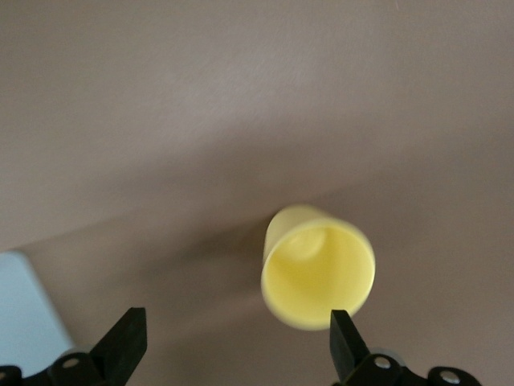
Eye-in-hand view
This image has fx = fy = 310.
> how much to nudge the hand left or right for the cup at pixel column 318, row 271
Approximately 6.2 cm right.
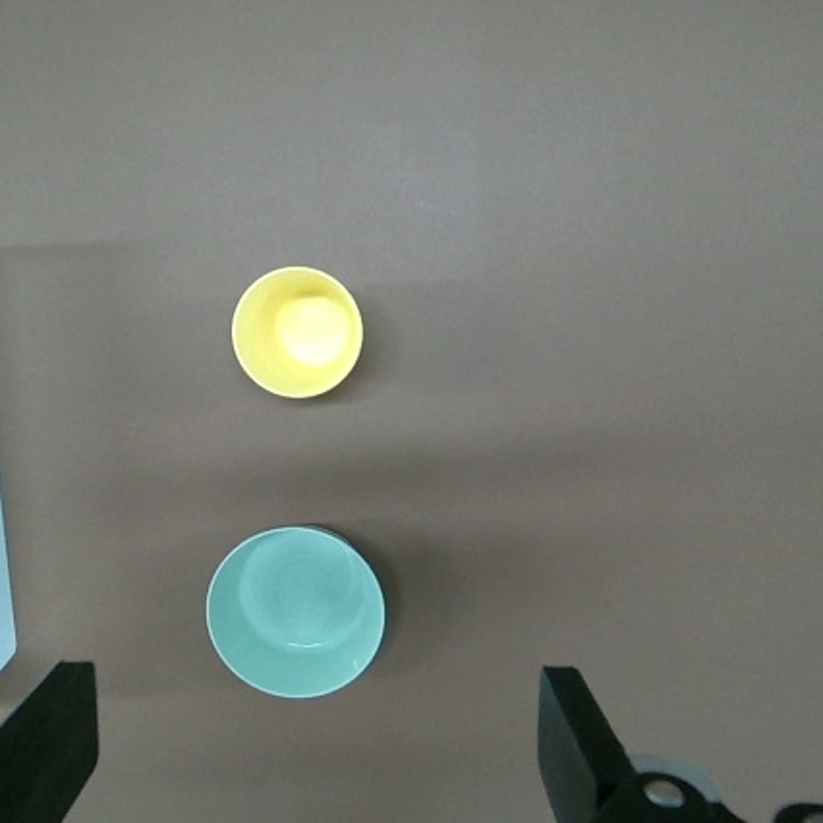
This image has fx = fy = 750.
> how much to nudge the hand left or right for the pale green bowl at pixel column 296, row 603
Approximately 4.3 cm left.
